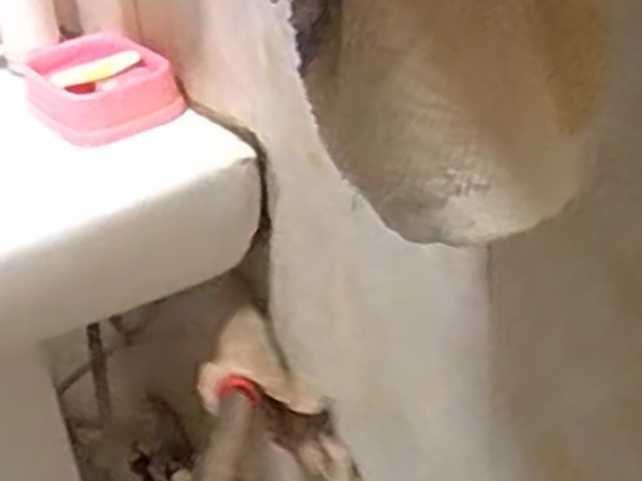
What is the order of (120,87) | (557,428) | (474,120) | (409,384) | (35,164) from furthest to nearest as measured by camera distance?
(35,164), (120,87), (409,384), (557,428), (474,120)

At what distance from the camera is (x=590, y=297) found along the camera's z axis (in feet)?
1.657

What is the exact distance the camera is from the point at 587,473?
592 mm

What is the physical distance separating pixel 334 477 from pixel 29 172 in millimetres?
407

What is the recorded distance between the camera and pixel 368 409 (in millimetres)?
784

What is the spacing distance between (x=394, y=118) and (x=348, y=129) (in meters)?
0.032

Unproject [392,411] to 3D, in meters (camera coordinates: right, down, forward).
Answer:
(0.055, 0.130, 0.759)

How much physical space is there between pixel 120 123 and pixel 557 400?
1.333 ft

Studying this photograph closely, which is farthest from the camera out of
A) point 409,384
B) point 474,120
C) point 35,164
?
point 35,164

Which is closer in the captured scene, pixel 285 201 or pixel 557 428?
pixel 557 428

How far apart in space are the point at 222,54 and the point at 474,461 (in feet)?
1.136

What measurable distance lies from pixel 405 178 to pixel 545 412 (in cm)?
30.9

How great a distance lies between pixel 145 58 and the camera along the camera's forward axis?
2.681ft

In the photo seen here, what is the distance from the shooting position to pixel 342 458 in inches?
33.12

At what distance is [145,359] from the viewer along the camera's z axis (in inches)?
45.48

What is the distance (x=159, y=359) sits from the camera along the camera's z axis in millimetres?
1148

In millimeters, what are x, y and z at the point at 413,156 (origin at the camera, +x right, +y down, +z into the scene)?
(31, -28, 331)

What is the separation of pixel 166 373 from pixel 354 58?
0.863 meters

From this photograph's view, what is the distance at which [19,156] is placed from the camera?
0.959 meters

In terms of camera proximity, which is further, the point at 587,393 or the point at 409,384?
the point at 409,384

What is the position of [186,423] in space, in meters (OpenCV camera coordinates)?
(-0.152, 0.209, 1.157)

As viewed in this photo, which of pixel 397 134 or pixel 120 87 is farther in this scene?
pixel 120 87

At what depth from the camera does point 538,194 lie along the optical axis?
33.3 cm
